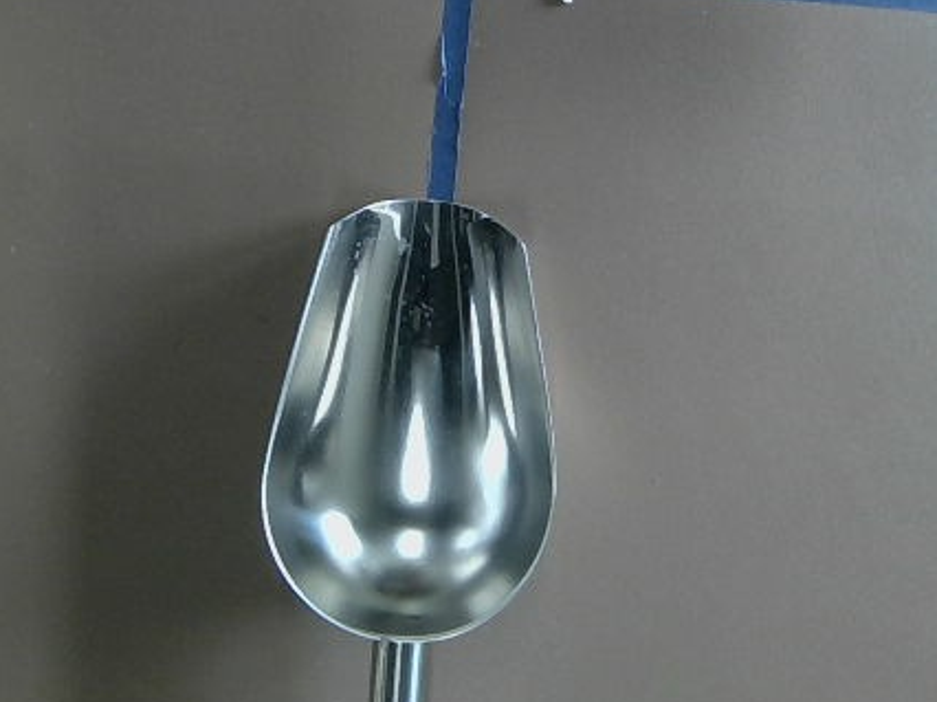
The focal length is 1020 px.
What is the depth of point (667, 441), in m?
0.376
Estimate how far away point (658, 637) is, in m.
0.378
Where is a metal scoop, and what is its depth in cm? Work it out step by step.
Position in the image: (412, 469)
Edge pixels: (269, 454), (549, 513)
Size in the image = sqrt((549 - 269)**2 + (513 - 454)**2) = 286 px
Actual size ~ 9.6 cm
Distance from the camera = focal length * actual size / size in the image = 1020 * 9.6 / 286 = 34.2 cm
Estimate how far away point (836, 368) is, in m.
0.375
